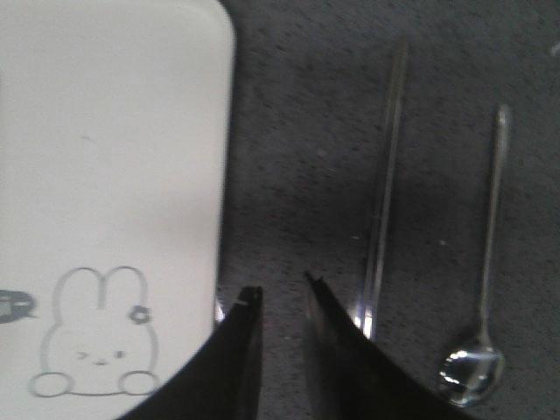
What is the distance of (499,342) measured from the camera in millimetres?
260

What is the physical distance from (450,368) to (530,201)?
0.111 metres

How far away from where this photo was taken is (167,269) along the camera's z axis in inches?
9.58

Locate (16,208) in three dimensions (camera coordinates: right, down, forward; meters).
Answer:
(-0.143, 0.005, 0.237)

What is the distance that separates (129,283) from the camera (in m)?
0.242

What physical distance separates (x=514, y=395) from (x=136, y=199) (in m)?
0.251

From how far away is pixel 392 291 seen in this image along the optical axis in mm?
254

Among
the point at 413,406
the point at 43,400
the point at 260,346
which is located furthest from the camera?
the point at 43,400

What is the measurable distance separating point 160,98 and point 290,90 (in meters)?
0.075

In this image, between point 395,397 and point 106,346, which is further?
point 106,346

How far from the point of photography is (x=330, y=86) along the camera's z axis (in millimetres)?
254

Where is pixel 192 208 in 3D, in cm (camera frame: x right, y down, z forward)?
(-4.8, 0.5, 24.5)

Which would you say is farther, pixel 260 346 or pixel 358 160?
pixel 358 160

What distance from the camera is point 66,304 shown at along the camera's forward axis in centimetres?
23.9

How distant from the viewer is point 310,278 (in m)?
0.219

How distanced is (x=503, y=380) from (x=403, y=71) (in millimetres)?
194

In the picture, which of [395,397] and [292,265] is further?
[292,265]

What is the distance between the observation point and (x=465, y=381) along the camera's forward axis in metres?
0.257

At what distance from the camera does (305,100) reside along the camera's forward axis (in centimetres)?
25.3

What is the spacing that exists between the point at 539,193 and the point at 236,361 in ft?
0.824

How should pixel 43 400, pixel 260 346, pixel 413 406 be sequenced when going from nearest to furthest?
pixel 413 406 → pixel 260 346 → pixel 43 400

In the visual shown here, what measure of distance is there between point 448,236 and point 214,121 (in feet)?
0.503

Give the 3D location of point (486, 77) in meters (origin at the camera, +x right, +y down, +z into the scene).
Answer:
(0.126, -0.074, 0.262)
